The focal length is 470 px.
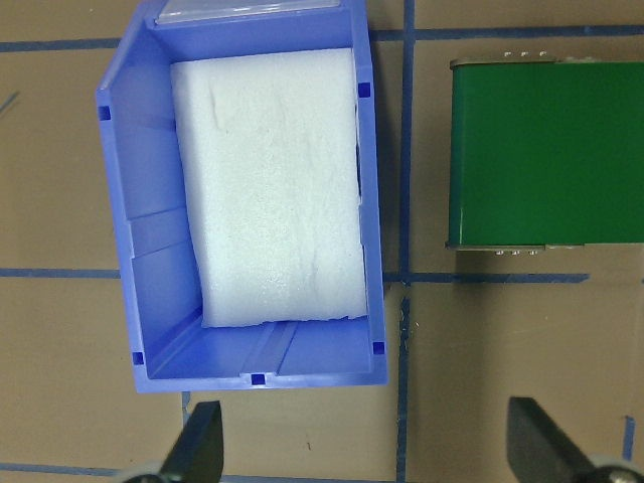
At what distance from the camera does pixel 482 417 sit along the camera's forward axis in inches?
19.77

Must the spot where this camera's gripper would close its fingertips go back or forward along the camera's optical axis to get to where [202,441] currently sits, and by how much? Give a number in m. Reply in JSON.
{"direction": "back", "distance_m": 0.037}

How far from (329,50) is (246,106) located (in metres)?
0.092

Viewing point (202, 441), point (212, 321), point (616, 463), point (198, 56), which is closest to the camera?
point (202, 441)

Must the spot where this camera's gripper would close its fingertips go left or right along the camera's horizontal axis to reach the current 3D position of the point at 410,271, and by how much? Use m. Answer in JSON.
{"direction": "right", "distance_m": 0.076}

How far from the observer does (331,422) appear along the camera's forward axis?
51.5 centimetres

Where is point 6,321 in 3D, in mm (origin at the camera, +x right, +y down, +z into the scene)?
(-358, 88, 524)

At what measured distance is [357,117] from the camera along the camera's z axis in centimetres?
33.3

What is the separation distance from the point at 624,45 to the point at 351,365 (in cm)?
39.0

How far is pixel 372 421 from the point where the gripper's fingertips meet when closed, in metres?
0.379

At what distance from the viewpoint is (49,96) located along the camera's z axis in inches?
18.92

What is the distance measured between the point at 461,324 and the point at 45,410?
18.91 inches

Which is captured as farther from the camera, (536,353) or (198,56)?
(536,353)

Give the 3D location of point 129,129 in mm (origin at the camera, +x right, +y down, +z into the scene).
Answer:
(-154, -90, 367)

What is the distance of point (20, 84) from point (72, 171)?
0.103 meters

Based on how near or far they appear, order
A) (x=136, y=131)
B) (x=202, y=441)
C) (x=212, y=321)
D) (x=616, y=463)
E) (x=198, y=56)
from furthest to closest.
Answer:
(x=616, y=463)
(x=212, y=321)
(x=198, y=56)
(x=136, y=131)
(x=202, y=441)

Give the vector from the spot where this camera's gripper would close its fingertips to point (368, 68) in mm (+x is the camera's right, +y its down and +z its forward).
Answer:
(18, -178, 163)

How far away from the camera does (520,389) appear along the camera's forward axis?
19.48 inches

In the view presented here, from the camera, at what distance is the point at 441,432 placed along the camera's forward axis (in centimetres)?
50.8

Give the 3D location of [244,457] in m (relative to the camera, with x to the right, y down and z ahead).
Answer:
(-0.092, 0.243, 0.529)

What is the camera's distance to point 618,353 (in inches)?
18.95

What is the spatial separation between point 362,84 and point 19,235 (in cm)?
41.5

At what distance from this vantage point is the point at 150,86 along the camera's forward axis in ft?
1.323

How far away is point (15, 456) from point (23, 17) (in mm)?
493

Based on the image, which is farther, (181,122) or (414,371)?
(414,371)

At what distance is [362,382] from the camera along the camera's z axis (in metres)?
0.358

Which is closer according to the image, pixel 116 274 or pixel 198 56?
pixel 198 56
